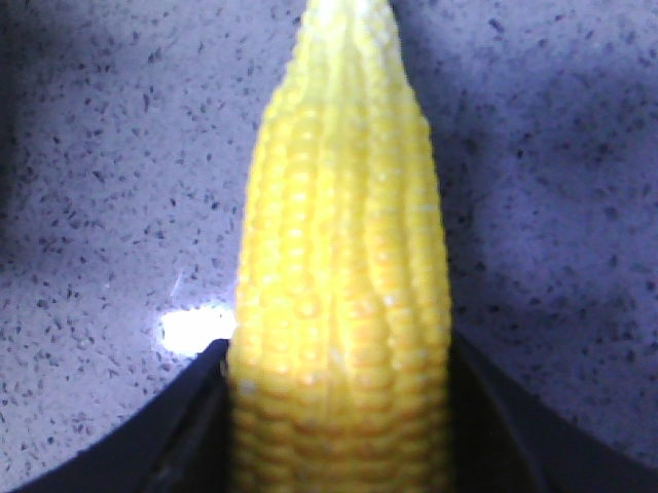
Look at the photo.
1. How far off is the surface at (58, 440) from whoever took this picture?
It's 14.9cm away.
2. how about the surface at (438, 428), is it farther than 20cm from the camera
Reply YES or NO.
NO
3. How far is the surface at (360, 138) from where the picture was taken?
The camera is 9.2cm from the surface at (360, 138).
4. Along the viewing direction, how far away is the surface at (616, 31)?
About 12.4cm.
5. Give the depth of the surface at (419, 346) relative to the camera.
Approximately 8.8cm.
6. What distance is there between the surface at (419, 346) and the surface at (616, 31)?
That's roughly 9.5cm.
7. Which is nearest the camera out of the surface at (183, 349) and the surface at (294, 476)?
The surface at (294, 476) is in front.
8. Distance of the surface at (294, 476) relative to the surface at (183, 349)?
Around 7.1cm.
